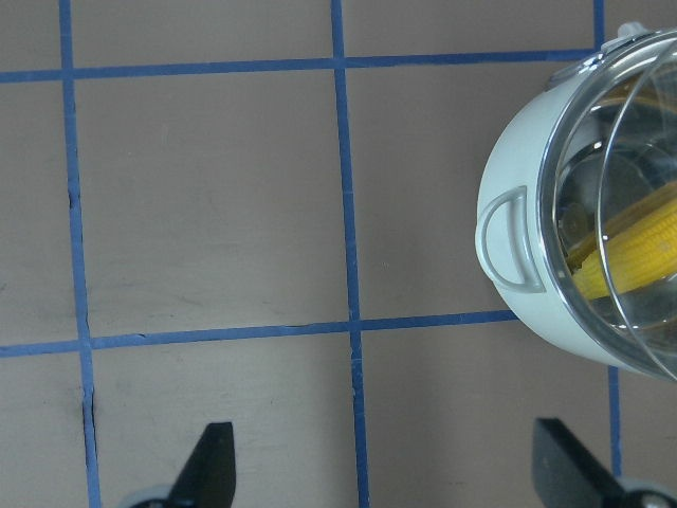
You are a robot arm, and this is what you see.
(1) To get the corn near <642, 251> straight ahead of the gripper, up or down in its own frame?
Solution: Move the gripper up.
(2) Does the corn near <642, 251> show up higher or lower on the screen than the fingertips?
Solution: In the shot, the corn near <642, 251> appears higher than the fingertips.
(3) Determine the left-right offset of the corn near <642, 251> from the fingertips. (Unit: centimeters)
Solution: My estimate is 21.3 cm right.
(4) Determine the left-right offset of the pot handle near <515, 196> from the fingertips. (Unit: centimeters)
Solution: My estimate is 10.5 cm right.
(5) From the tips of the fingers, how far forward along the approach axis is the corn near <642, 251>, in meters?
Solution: 0.210 m from the fingertips.
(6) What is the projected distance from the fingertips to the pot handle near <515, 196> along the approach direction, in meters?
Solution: 0.178 m more.
